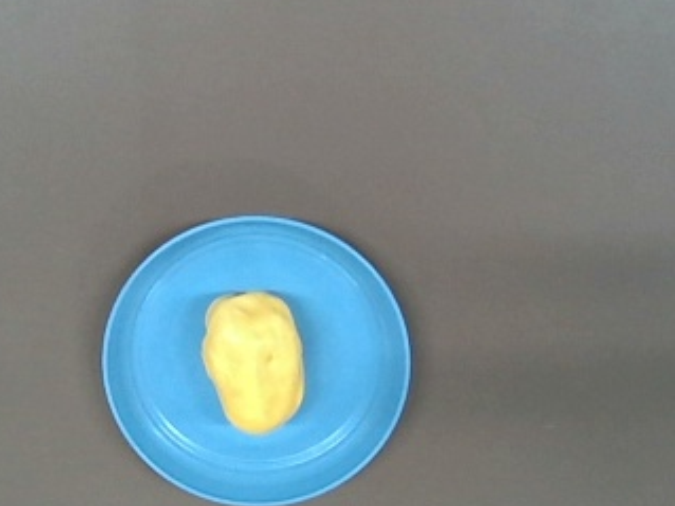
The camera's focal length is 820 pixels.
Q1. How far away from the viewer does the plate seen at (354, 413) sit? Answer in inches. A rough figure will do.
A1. Approx. 22 in

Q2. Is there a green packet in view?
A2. No

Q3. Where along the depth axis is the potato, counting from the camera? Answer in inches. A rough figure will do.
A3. Approx. 19 in

